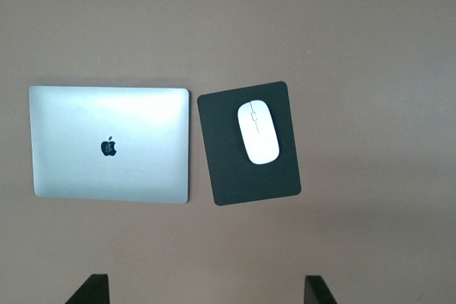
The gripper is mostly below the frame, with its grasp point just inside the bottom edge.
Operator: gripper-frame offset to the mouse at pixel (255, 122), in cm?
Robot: It's 6.0cm right, 10.3cm up and 43.0cm forward.
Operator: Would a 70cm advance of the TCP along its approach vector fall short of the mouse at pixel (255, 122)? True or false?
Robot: False
